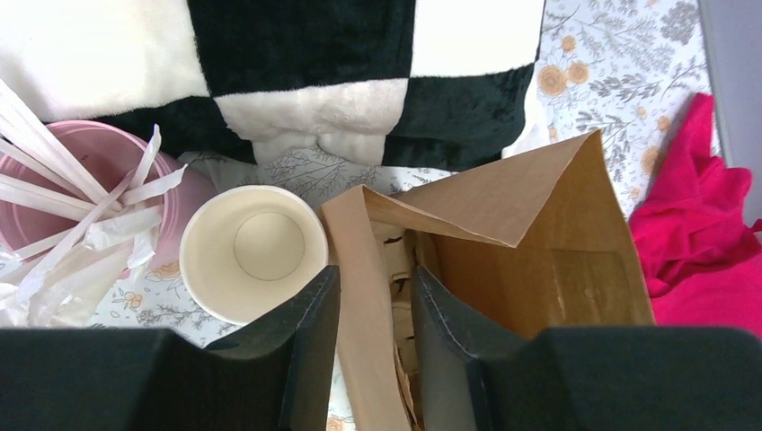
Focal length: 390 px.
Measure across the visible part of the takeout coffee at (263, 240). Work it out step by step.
Physical size ≈ 8.7 cm
Opposite edges: (187, 287), (313, 211)
Apparent size = √((313 − 187)² + (287 − 211)²) = 147 px
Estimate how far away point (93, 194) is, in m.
0.28
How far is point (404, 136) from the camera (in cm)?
40.6
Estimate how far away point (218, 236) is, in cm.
26.7
